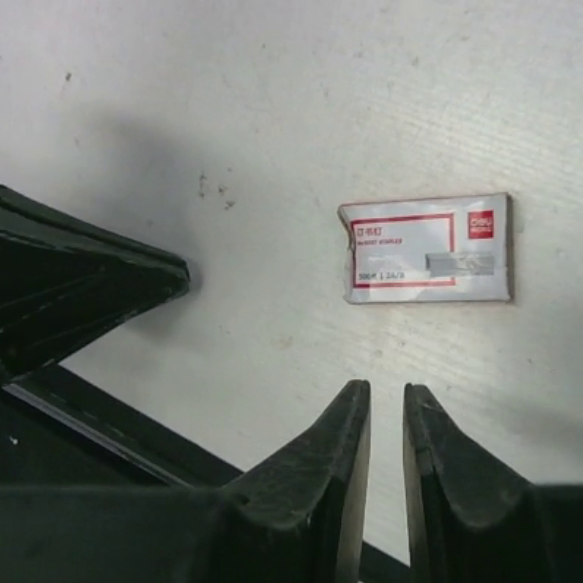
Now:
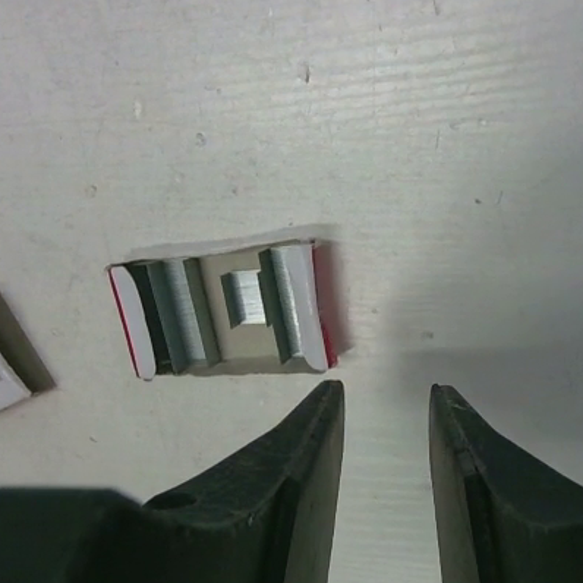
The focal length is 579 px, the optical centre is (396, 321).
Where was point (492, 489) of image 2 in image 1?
on the gripper
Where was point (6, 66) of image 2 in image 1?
out of view
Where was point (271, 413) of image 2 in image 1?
out of view
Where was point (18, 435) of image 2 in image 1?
[448, 328]
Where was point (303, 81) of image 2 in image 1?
out of view
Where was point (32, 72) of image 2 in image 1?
out of view
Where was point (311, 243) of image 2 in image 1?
out of view
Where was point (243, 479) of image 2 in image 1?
on the gripper
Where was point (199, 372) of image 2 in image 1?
out of view
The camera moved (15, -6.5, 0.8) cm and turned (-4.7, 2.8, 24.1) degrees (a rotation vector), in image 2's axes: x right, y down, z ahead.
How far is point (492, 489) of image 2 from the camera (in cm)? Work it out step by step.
Match in image 1: it moves with the camera, so can't triangulate
Depth by eye ≈ 7.8 cm
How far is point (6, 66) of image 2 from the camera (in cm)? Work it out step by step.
Match in image 1: out of view, so can't triangulate
Depth by eye ≈ 17.4 cm
